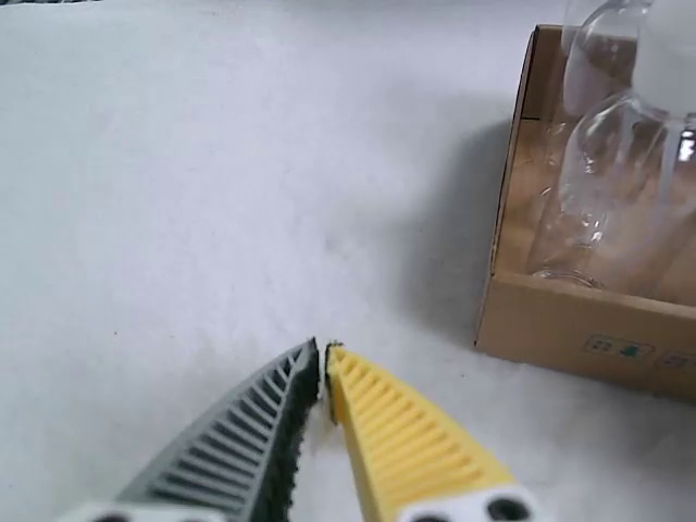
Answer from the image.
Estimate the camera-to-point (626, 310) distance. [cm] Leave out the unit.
14.6
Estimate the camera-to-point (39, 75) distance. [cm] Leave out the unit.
34.0
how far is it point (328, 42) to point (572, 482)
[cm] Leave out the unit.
28.3
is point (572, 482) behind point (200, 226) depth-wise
No.
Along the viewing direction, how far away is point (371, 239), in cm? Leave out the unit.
22.5
